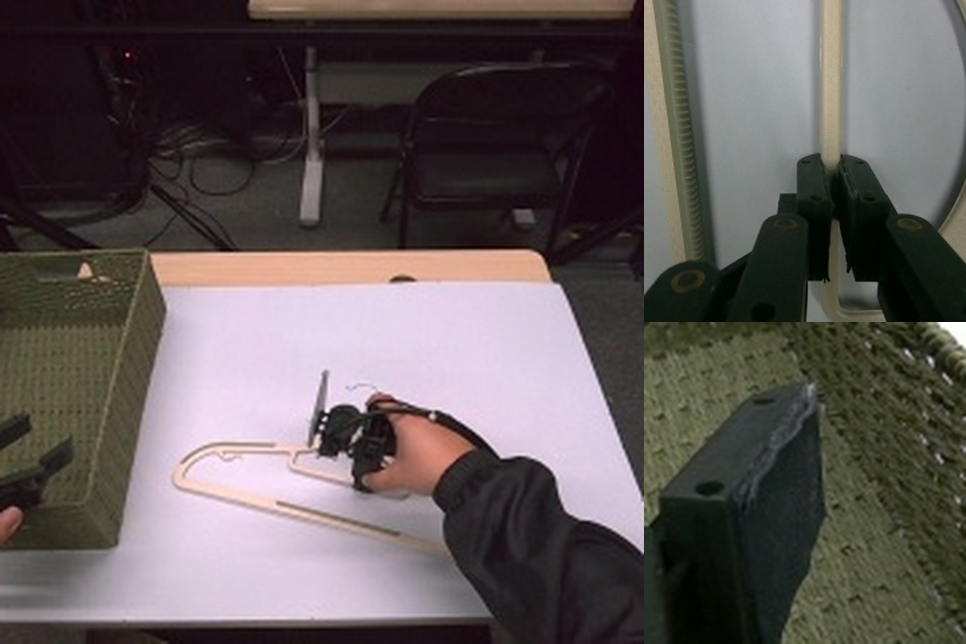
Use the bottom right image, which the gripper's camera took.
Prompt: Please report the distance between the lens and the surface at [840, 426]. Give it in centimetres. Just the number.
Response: 32.0

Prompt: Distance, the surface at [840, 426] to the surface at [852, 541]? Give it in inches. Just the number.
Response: 2.7

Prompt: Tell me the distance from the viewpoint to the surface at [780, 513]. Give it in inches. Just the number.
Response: 3.5

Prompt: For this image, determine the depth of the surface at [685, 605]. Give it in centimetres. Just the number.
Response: 7.9

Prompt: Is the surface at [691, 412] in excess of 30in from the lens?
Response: No.

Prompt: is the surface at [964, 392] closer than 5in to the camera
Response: No.

